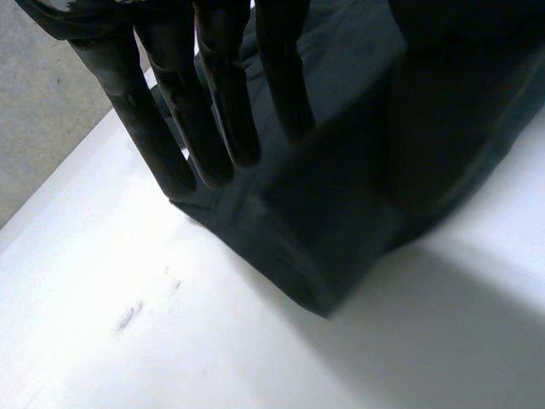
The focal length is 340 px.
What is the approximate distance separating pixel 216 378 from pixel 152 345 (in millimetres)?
62

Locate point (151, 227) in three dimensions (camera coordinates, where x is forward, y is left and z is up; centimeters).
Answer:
(30.6, 11.2, -1.8)

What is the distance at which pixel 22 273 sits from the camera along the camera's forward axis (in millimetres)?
441

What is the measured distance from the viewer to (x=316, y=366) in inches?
6.60

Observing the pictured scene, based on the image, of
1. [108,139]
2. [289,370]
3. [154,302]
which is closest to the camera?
[289,370]

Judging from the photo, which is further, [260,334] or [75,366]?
[75,366]

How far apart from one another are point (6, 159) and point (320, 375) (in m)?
0.74

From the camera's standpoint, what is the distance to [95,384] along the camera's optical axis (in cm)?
22.9

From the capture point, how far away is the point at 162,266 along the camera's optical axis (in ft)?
0.86

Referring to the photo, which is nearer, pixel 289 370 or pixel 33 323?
pixel 289 370

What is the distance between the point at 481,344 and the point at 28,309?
422 millimetres

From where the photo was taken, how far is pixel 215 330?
0.666ft

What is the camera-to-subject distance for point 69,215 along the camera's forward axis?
0.46 meters

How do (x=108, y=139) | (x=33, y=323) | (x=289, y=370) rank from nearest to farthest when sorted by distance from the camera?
(x=289, y=370) < (x=33, y=323) < (x=108, y=139)

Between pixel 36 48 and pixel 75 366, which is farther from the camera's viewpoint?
pixel 36 48

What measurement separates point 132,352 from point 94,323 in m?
0.07

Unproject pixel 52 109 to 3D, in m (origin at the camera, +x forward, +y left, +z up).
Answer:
(0.653, 0.436, 0.193)

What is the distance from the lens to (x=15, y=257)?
1.638 ft

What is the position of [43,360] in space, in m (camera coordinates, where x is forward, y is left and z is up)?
(0.285, 0.198, -0.132)

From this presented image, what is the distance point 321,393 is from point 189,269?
127mm

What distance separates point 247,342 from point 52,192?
0.57 m

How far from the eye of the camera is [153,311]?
23.9cm

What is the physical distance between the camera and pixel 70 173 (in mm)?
599
